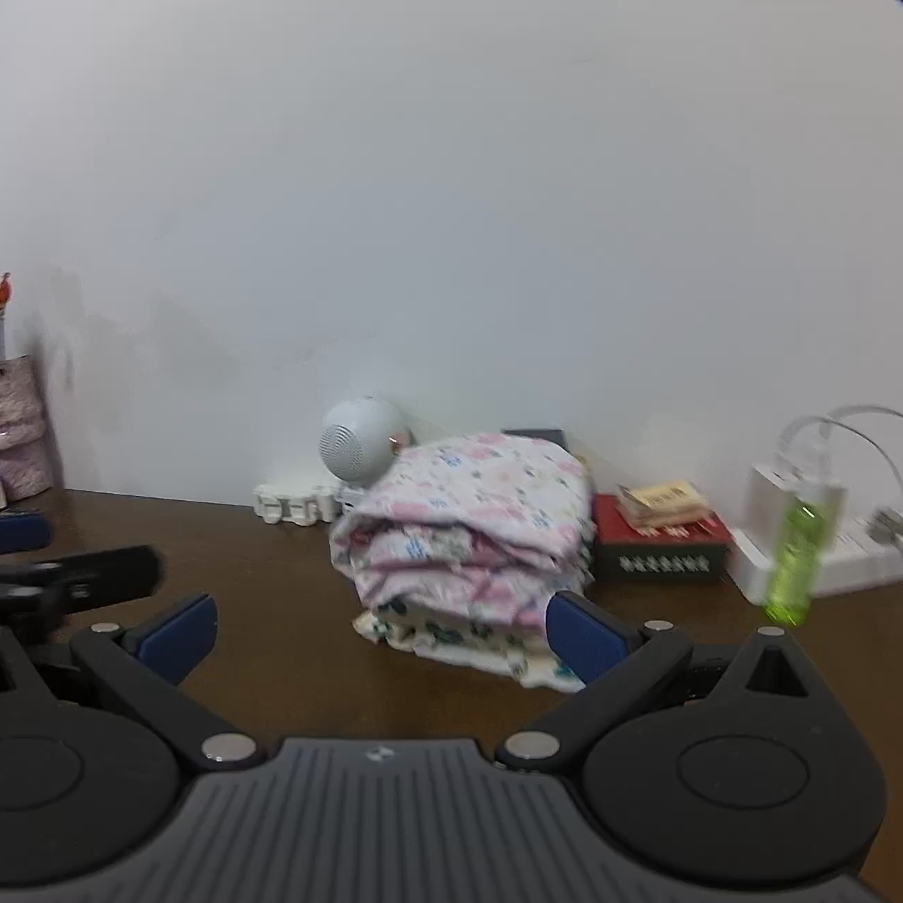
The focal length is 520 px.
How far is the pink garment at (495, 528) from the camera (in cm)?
27.9
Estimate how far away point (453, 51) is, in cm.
36.7
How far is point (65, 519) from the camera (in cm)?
62.8
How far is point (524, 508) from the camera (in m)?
0.275
